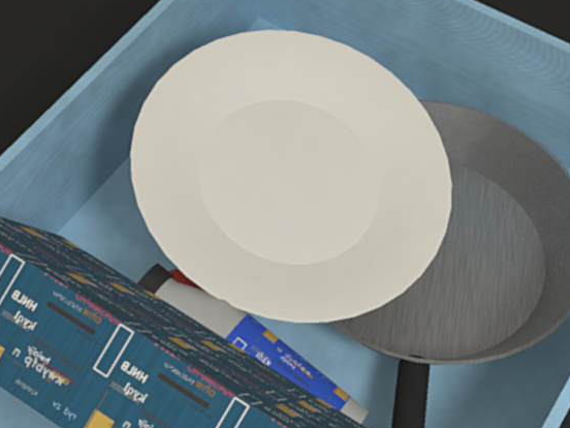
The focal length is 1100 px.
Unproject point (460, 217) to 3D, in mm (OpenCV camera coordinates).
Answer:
(138, 3, 873)

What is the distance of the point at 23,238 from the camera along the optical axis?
1.922 feet

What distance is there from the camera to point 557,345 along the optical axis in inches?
32.04

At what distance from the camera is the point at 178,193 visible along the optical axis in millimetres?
747

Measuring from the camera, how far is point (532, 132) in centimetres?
90.6

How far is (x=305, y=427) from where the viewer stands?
0.512m

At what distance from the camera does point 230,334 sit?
692 mm

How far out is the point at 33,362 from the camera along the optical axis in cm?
50.5

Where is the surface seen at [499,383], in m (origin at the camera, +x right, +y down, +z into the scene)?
(0.155, 0.122, 0.793)

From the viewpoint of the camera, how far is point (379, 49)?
3.079 ft

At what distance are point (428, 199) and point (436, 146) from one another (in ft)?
0.137

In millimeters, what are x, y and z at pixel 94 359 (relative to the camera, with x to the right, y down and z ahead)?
(-87, 66, 499)

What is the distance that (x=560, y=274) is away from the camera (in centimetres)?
82.8
